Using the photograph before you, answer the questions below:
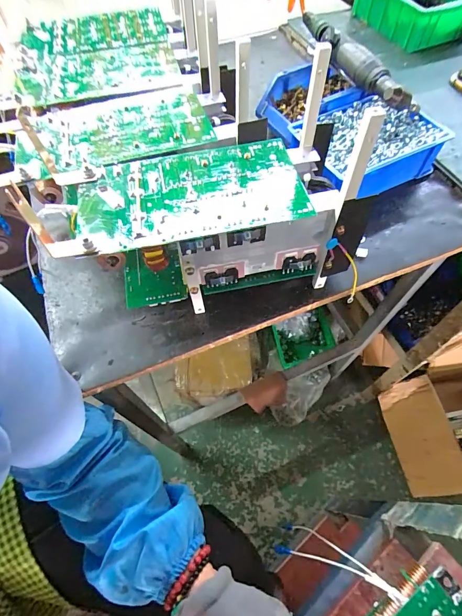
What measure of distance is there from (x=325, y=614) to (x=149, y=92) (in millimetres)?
712

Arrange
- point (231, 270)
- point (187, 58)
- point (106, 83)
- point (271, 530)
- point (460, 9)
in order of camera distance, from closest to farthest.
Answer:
point (231, 270)
point (106, 83)
point (187, 58)
point (460, 9)
point (271, 530)

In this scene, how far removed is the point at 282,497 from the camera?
96.1 cm

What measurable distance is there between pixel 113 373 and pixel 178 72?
1.384 ft

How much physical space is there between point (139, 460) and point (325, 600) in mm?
319

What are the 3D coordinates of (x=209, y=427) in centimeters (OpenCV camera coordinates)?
(-6.9, 38.7, 106.1)

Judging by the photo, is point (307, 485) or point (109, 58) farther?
point (307, 485)

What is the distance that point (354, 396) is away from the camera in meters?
1.11

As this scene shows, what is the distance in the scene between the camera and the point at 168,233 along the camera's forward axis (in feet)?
1.00

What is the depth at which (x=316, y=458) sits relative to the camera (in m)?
1.03

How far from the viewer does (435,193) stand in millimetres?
510

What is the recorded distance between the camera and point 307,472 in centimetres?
100.9

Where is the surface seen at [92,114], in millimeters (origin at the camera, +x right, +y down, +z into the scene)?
(-168, -234, 398)

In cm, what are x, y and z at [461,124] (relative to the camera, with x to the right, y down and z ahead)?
(41.0, -32.6, 58.5)

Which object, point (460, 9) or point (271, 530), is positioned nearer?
point (460, 9)

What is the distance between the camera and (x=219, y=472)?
3.288 feet

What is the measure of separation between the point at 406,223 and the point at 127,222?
397 millimetres

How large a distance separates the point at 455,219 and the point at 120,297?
0.49 meters

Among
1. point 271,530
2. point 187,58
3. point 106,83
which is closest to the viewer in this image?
point 106,83

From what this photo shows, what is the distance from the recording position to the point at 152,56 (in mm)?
467

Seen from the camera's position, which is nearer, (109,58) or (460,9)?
(109,58)

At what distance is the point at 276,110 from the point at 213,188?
338 mm

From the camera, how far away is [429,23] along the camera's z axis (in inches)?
26.24
